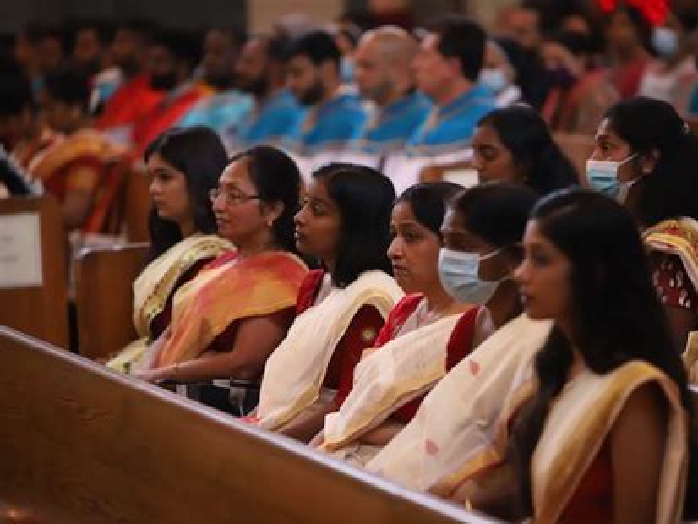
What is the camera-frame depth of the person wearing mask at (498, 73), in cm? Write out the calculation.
Opposite edges: (486, 40), (518, 101)
Actual size across the view ≈ 36.8 cm
Apparent size = √((518 - 486)² + (101 - 40)²) = 69 px
Focal length ≈ 2730 px
Depth = focal length × actual size / apparent size = 2730 × 36.8 / 69 = 1456.0 cm
